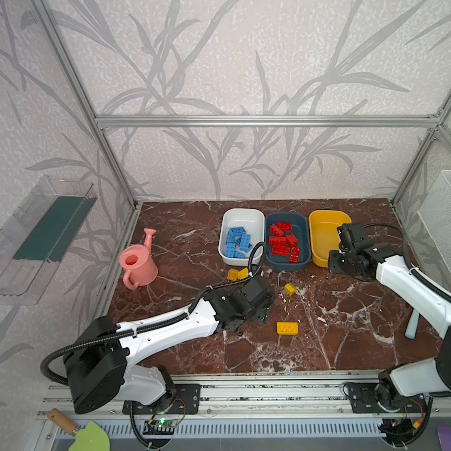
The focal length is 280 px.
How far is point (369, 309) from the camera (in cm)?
91.6
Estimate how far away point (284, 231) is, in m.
1.091
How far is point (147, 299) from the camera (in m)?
0.942
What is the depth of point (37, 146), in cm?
73.5
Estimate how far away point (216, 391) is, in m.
0.776
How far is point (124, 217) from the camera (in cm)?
122.3
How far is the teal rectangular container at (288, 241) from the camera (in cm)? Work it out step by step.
Physical size ≈ 22.9 cm
Opposite edges: (288, 212), (288, 270)
Size in the image = 270 - 212 = 58 px
Depth = focal length · physical size / size in the image = 280 · 22.9 / 58 = 110.6 cm
